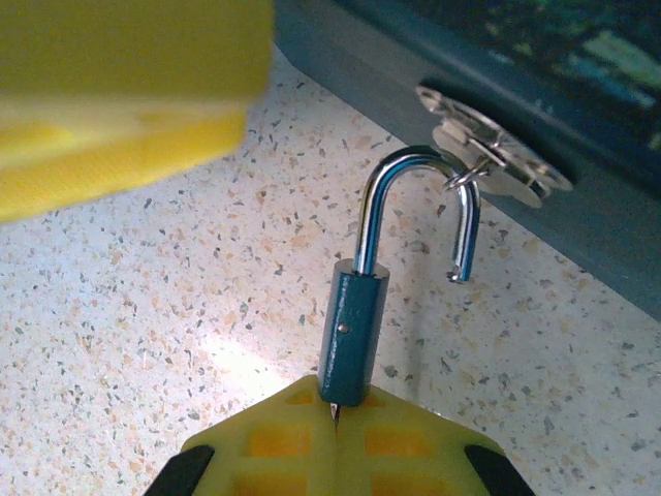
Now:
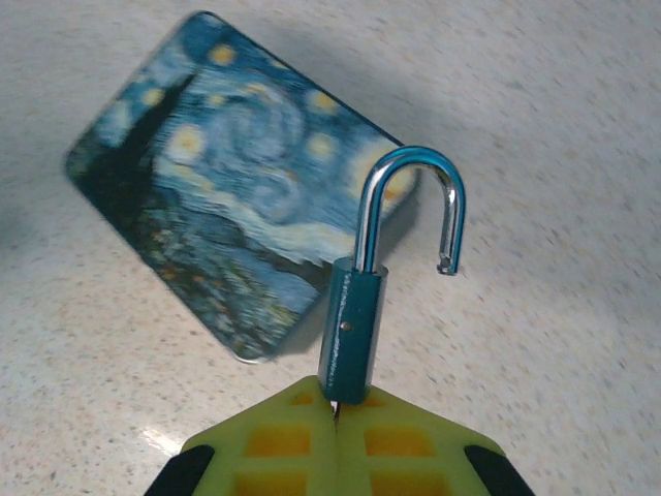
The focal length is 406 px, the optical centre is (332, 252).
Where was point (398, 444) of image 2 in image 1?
on the gripper
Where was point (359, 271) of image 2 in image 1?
moved
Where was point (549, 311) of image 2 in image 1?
out of view
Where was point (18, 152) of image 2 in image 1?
out of view
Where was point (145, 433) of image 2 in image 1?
out of view
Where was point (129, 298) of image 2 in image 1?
[248, 255]
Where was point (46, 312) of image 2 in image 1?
[87, 247]
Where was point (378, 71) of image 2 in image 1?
out of view
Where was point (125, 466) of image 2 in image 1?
out of view
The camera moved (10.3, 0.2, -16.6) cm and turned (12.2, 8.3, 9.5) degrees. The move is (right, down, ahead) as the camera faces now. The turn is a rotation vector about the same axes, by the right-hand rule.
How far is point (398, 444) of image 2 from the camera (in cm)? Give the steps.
Match in image 1: it moves with the camera, so can't triangulate
Depth by eye ≈ 7.2 cm
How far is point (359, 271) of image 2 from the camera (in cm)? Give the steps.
Match in image 1: it moved, so can't triangulate
Depth by eye ≈ 7.4 cm
